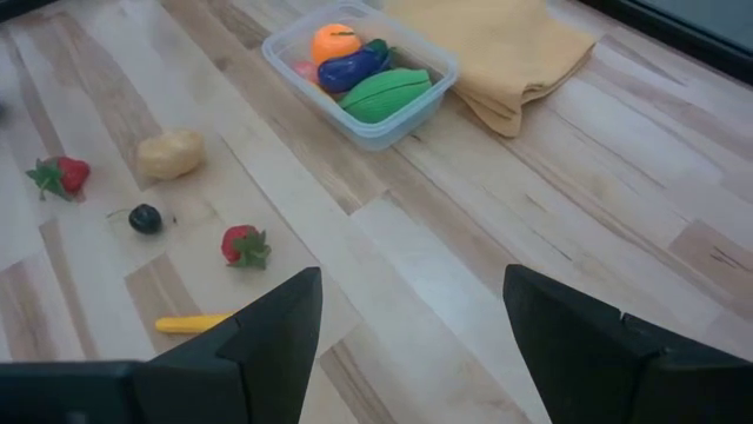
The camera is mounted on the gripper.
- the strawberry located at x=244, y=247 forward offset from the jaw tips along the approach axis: 168 millimeters.
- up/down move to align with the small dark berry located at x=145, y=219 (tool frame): Down: 60 millimeters.
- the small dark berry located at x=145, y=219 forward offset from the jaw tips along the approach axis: 200 millimeters.
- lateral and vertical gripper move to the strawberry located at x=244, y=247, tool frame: Left: 113 millimeters, down: 70 millimeters.
